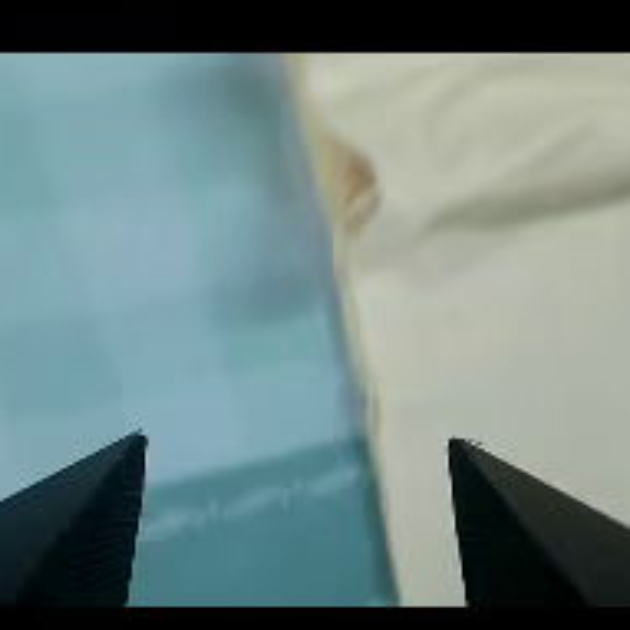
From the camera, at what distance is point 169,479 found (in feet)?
0.961

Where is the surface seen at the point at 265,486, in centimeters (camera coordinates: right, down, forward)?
(-1.9, 6.7, 30.6)

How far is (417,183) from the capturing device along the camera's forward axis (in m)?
0.299

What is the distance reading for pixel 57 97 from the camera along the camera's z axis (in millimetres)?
253

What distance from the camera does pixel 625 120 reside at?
323 millimetres

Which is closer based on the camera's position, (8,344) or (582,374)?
(8,344)

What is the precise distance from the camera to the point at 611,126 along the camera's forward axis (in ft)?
1.053

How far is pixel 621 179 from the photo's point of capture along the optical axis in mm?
327

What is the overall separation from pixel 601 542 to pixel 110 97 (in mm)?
220

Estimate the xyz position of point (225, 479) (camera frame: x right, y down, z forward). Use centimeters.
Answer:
(-3.4, 6.3, 30.0)

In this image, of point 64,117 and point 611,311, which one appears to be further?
point 611,311

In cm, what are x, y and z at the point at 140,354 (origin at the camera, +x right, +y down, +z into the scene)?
(-6.2, 1.4, 27.9)

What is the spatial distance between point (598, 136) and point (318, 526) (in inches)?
7.57

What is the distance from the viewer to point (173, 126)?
26.6cm

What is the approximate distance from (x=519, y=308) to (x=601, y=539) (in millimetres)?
246

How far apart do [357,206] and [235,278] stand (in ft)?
0.172

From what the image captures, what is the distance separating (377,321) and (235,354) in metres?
0.057

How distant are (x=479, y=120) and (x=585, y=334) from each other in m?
0.104

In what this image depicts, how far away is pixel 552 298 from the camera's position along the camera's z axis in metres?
0.329

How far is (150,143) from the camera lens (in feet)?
0.869
